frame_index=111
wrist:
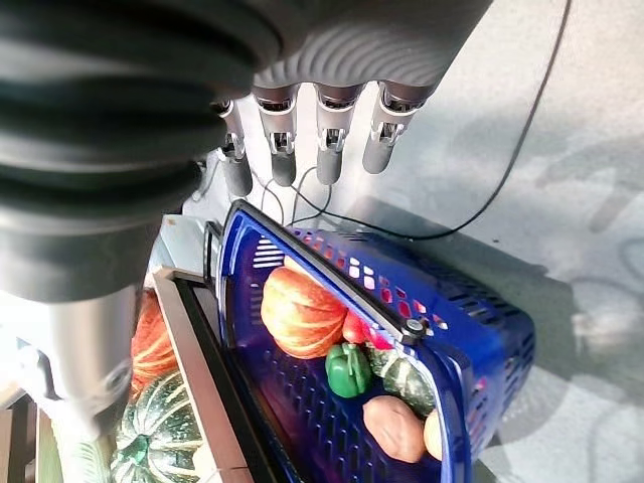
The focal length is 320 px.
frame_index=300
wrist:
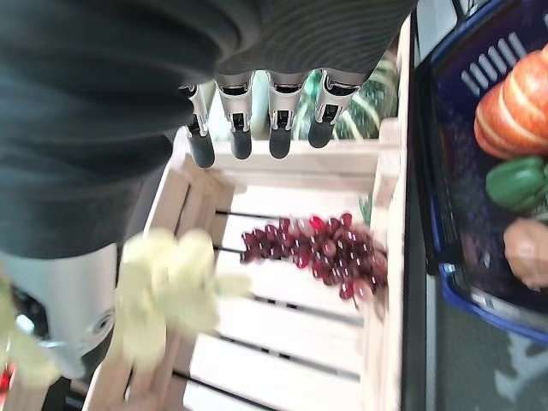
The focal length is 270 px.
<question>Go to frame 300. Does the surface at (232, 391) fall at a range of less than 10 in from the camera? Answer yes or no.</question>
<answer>no</answer>
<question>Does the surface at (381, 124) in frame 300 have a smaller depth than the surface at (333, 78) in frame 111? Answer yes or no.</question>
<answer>no</answer>
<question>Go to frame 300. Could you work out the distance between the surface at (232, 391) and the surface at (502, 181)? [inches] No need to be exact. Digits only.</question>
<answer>20</answer>
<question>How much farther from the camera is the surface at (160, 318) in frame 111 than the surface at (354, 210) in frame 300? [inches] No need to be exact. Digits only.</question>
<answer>6</answer>
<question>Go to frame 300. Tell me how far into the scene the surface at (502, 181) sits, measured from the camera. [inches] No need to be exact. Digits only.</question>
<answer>16</answer>
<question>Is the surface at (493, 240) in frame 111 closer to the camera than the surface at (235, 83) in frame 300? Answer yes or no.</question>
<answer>no</answer>
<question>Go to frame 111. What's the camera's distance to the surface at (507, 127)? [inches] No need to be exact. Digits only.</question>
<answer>20</answer>
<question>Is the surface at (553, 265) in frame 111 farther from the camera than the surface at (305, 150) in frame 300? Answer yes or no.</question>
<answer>yes</answer>
